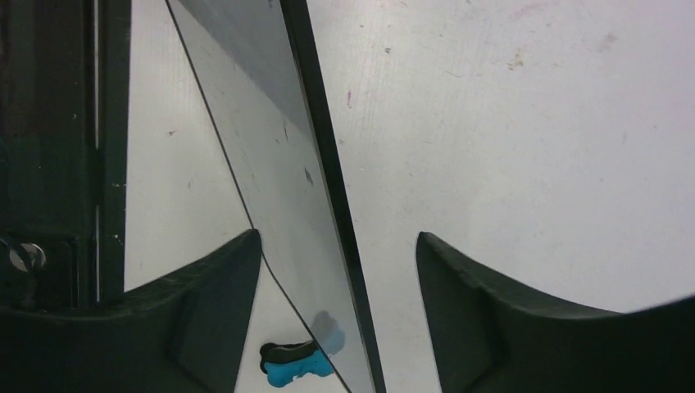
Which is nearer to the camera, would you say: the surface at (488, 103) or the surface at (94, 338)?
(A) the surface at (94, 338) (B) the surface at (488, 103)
A
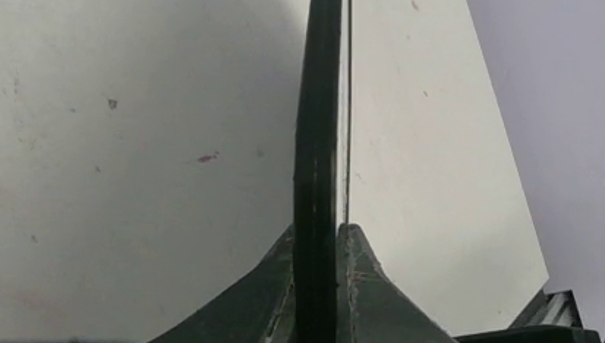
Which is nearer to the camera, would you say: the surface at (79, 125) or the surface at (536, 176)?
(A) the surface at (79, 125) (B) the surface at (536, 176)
A
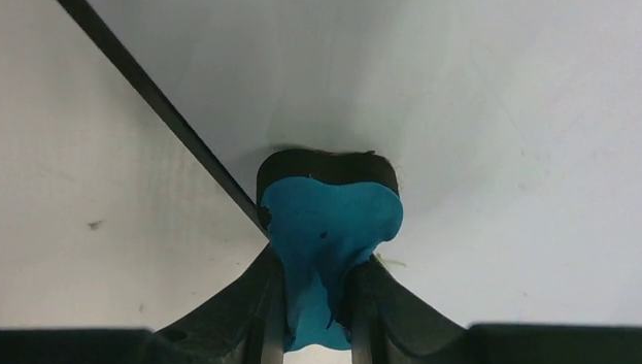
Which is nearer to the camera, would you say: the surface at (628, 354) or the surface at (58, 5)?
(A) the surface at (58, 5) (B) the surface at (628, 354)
B
